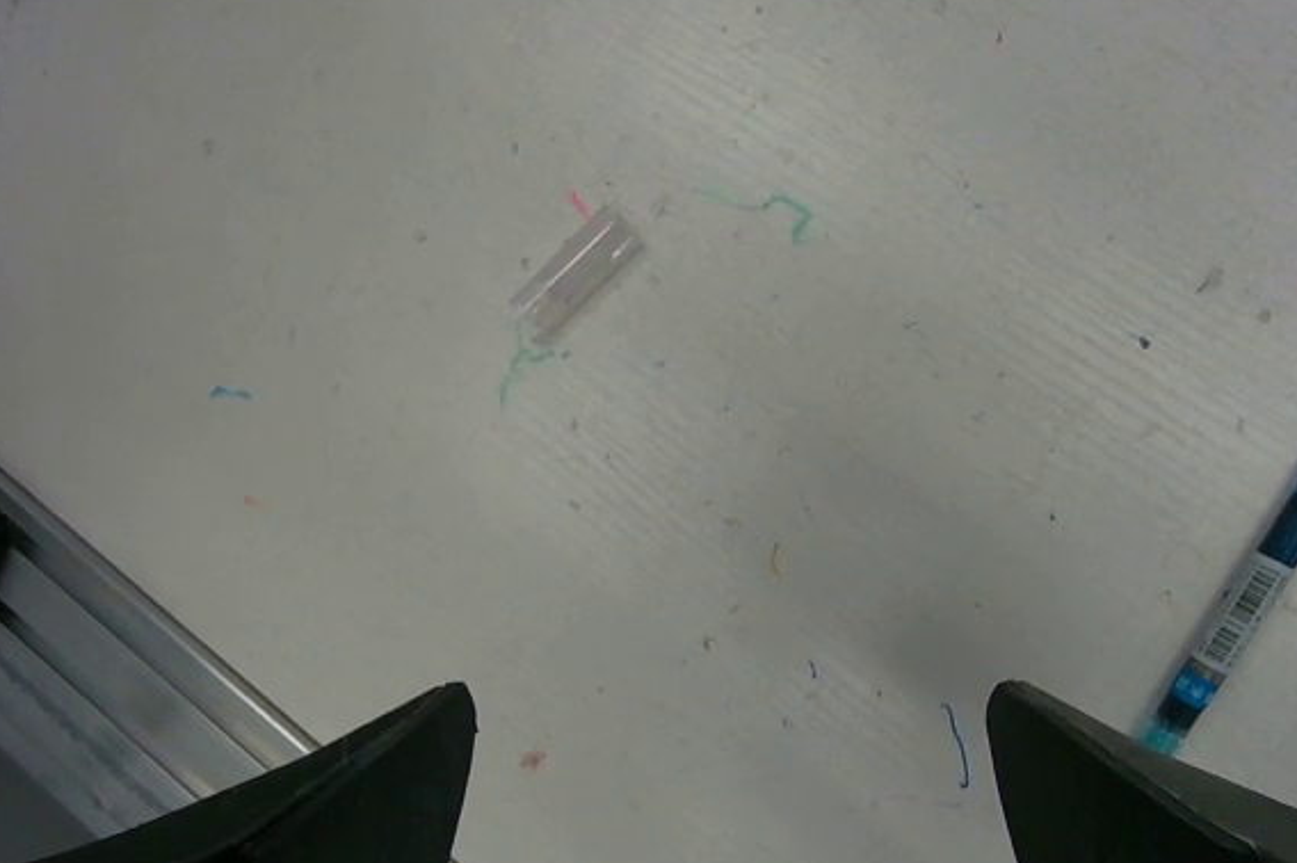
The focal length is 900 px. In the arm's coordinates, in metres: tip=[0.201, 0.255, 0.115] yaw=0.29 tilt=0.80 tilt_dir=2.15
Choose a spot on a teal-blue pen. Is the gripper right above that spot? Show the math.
Teal-blue pen: pixel (1286, 544)
Going straight down, the gripper lands at: (840, 569)
Error right in the picture ~ 0.108 m
Error up in the picture ~ 0.012 m
Picture right, in the arm's axes = (cos(yaw), sin(yaw)) = (cos(0.29), sin(0.29)) = (0.958, 0.286)
Picture up, in the arm's axes = (-sin(yaw), cos(yaw)) = (-0.286, 0.958)
Move = error right * picture right + error up * picture up = 0.108 * (0.958, 0.286) + 0.012 * (-0.286, 0.958) = (0.100, 0.042) m
New position = tip + move = (0.201, 0.255) + (0.100, 0.042) = (0.301, 0.297) m
Length of the move = sqrt(0.100**2 + 0.042**2) = 0.108 m
Lined up (within 0.02 m)? 0.108 >= 0.02, so no
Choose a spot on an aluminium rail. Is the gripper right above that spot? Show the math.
Aluminium rail: pixel (218, 715)
Going straight down, the gripper lands at: (840, 569)
Error right in the picture ~ -0.219 m
Error up in the picture ~ -0.061 m
Picture right, in the arm's axes = (cos(yaw), sin(yaw)) = (cos(0.29), sin(0.29)) = (0.958, 0.286)
Picture up, in the arm's axes = (-sin(yaw), cos(yaw)) = (-0.286, 0.958)
Move = error right * picture right + error up * picture up = -0.219 * (0.958, 0.286) + (-0.061) * (-0.286, 0.958) = (-0.192, -0.121) m
New position = tip + move = (0.201, 0.255) + (-0.192, -0.121) = (0.009, 0.134) m
Length of the move = sqrt((-0.192)**2 + (-0.121)**2) = 0.227 m
Lined up (within 0.02 m)? 0.227 >= 0.02, so no
